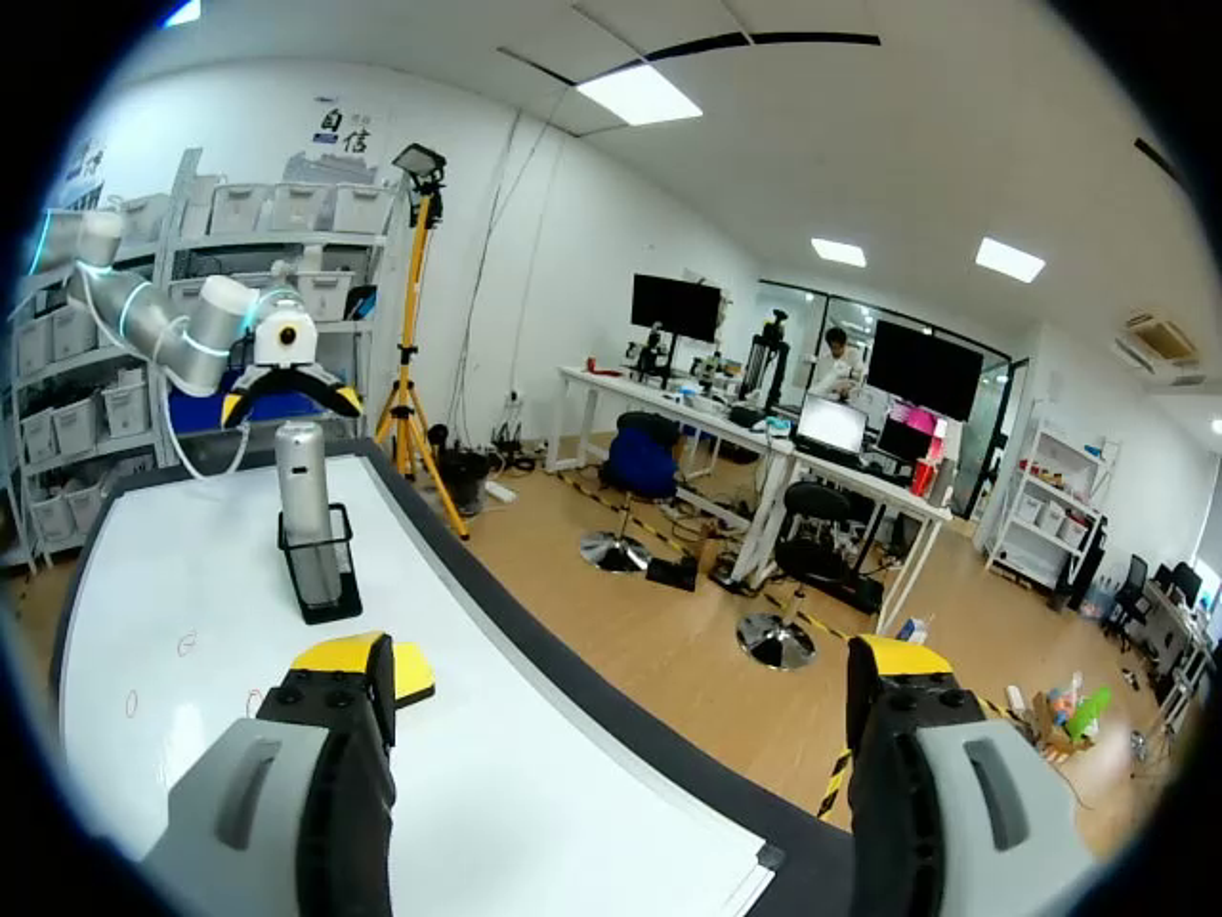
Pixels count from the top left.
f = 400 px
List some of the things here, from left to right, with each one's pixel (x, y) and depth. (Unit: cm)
1. white storage bin: [323, 293]; 131.3 cm
2. white storage bin: [358, 209]; 126.8 cm
3. yellow tripod: [403, 415]; 168.2 cm
4. black office chair: [640, 463]; 174.9 cm
5. black monitor: [686, 310]; 235.6 cm
6. black office chair: [776, 640]; 154.0 cm
7. black monitor: [938, 375]; 147.7 cm

